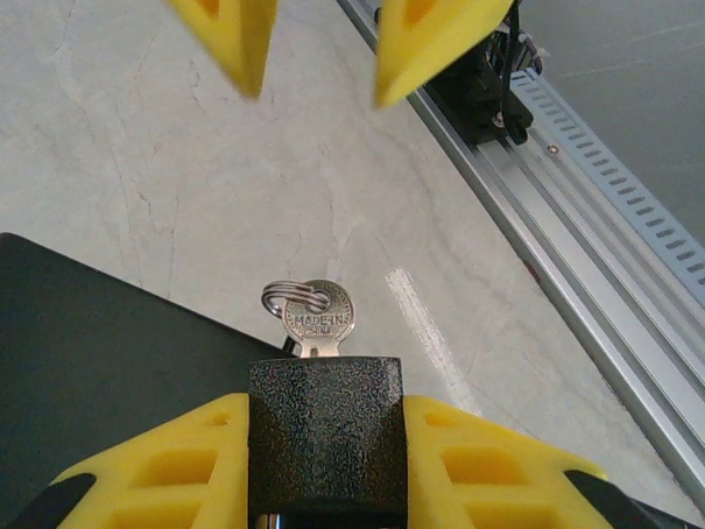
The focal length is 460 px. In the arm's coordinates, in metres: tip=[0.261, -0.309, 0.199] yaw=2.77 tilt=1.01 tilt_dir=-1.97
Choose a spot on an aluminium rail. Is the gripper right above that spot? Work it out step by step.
Aluminium rail: pixel (565, 226)
Going straight down, the gripper lands at: (329, 423)
Error right in the image ≈ 0.195 m
Error up in the image ≈ 0.183 m
Image right, in the arm's axes = (cos(yaw), sin(yaw)) = (cos(2.77), sin(2.77)) = (-0.932, 0.363)
Image up, in the arm's axes = (-sin(yaw), cos(yaw)) = (-0.363, -0.932)
Move = error right · image right + error up · image up = 0.195 · (-0.932, 0.363) + 0.183 · (-0.363, -0.932) = (-0.248, -0.100) m
Target = tip + move = (0.261, -0.309) + (-0.248, -0.100) = (0.013, -0.409) m
Length of the move = √((-0.248)² + (-0.100)²) = 0.267 m
Lined up (within 0.02 m)? 0.267 ≥ 0.02, so no
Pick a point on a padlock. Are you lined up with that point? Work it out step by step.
Padlock: pixel (328, 435)
Going straight down, the gripper lands at: (329, 423)
Error right in the image ≈ 0.000 m
Error up in the image ≈ -0.004 m
Image right, in the arm's axes = (cos(yaw), sin(yaw)) = (cos(2.77), sin(2.77)) = (-0.932, 0.363)
Image up, in the arm's axes = (-sin(yaw), cos(yaw)) = (-0.363, -0.932)
Move = error right · image right + error up · image up = 0.000 · (-0.932, 0.363) + (-0.004) · (-0.363, -0.932) = (0.001, 0.004) m
Target = tip + move = (0.261, -0.309) + (0.001, 0.004) = (0.262, -0.305) m
Length of the move = √(0.001² + 0.004²) = 0.004 m
Lined up (within 0.02 m)? 0.004 < 0.02, so yes
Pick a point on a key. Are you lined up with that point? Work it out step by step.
Key: pixel (321, 316)
Going straight down, the gripper lands at: (329, 423)
Error right in the image ≈ -0.001 m
Error up in the image ≈ 0.023 m
Image right, in the arm's axes = (cos(yaw), sin(yaw)) = (cos(2.77), sin(2.77)) = (-0.932, 0.363)
Image up, in the arm's axes = (-sin(yaw), cos(yaw)) = (-0.363, -0.932)
Move = error right · image right + error up · image up = -0.001 · (-0.932, 0.363) + 0.023 · (-0.363, -0.932) = (-0.007, -0.022) m
Target = tip + move = (0.261, -0.309) + (-0.007, -0.022) = (0.254, -0.331) m
Length of the move = √((-0.007)² + (-0.022)²) = 0.023 m
Lined up (within 0.02 m)? 0.023 ≥ 0.02, so no
